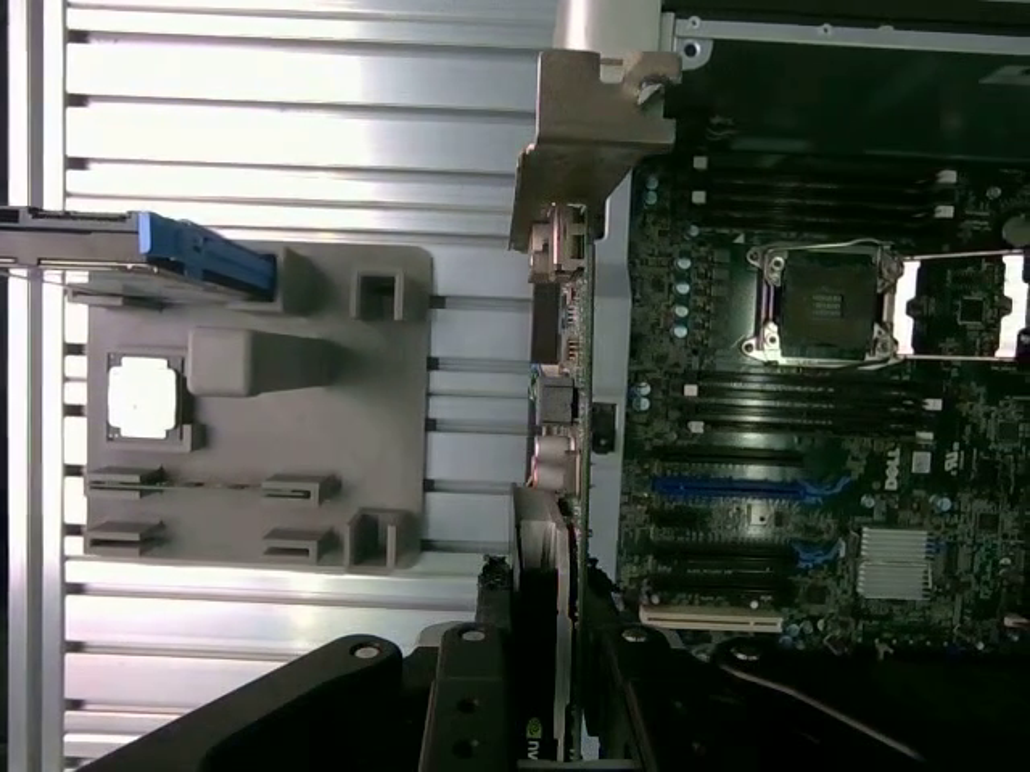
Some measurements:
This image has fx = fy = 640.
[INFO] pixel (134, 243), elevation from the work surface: 156 millimeters.
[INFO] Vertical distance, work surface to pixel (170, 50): 0 millimeters.
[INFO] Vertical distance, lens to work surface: 409 millimeters.
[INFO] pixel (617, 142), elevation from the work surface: 298 millimeters.
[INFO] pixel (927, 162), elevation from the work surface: 20 millimeters.
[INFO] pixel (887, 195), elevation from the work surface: 19 millimeters.
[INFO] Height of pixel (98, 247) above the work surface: 156 millimeters.
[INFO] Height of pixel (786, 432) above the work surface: 17 millimeters.
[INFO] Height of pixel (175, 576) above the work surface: 0 millimeters.
